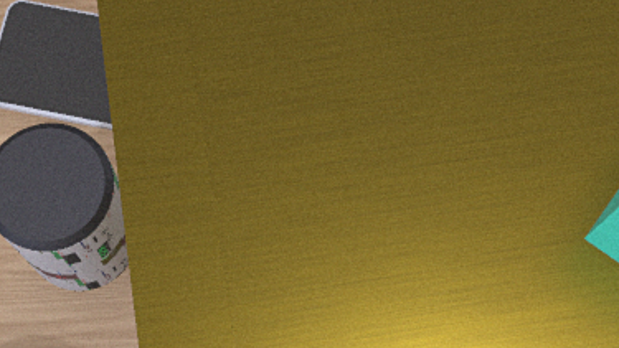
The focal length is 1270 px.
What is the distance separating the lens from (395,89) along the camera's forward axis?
0.242 m

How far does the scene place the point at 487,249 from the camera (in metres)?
0.234

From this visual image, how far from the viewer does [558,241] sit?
235 mm

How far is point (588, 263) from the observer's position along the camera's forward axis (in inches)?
9.22

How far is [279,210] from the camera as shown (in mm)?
235

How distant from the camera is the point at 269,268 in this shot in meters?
0.233

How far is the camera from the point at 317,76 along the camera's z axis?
242 mm

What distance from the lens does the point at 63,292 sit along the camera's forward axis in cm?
73.2
